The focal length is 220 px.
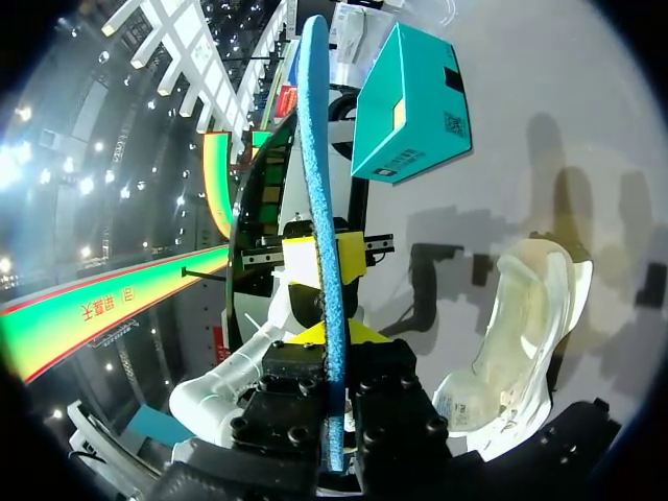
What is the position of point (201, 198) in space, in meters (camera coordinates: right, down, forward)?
(-4.311, -1.308, 5.945)

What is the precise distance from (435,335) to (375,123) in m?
0.641

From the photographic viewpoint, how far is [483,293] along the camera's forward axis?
27.8 cm

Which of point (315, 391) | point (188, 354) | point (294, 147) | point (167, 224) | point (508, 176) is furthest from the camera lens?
point (188, 354)

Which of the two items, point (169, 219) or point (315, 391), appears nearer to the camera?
point (315, 391)

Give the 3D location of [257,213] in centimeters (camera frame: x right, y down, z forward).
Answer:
(-102.0, -33.7, 262.9)

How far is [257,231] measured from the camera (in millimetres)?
2659

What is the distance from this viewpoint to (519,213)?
0.729 ft

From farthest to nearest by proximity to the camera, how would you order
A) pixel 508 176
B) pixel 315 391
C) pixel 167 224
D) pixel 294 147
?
1. pixel 167 224
2. pixel 294 147
3. pixel 508 176
4. pixel 315 391

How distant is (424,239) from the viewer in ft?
1.559

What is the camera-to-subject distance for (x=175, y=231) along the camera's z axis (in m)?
5.045

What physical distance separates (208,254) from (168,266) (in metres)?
1.456

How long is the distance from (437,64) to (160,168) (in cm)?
626.7

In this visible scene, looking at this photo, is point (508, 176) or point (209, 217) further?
point (209, 217)

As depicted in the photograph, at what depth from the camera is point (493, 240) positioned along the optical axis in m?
0.272

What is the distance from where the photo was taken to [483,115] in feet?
0.902

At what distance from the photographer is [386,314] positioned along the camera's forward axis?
24.87 inches

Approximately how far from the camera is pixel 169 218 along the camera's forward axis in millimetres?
4760

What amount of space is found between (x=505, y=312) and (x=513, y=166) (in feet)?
0.680

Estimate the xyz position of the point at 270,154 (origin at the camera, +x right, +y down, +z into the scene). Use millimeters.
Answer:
(-846, -1063, 2527)

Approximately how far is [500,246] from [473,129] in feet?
0.702

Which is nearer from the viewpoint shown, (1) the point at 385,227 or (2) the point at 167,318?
(1) the point at 385,227

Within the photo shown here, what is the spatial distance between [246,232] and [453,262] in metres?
2.573
